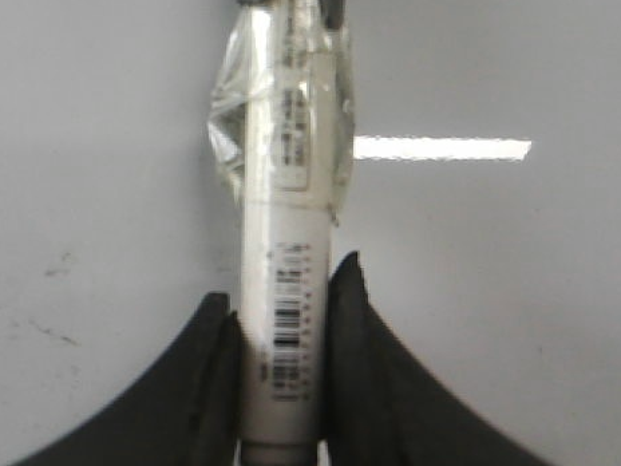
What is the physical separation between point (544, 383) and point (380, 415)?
81mm

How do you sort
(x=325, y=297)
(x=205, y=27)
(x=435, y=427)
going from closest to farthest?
(x=435, y=427), (x=325, y=297), (x=205, y=27)

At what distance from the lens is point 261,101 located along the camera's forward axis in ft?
0.363

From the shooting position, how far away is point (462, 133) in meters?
0.143

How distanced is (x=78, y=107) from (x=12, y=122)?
14mm

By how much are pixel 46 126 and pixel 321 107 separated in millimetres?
63

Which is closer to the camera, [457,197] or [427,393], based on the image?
[427,393]

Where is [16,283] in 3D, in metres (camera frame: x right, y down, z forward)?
(-0.062, 0.011, 0.138)

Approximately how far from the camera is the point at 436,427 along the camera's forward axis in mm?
79

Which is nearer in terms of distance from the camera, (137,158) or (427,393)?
(427,393)

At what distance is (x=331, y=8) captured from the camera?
0.110 metres

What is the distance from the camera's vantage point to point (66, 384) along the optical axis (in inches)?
5.56

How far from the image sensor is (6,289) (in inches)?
5.45

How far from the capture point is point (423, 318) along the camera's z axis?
146mm

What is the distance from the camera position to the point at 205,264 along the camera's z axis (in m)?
0.141

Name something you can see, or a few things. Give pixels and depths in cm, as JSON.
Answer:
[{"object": "board", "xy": [552, 31], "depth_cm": 14.3}, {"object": "white marker", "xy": [285, 205], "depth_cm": 11.1}]

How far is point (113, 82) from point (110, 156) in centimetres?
1.6

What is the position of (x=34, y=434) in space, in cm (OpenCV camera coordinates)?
(-5.9, 4.3, 14.2)
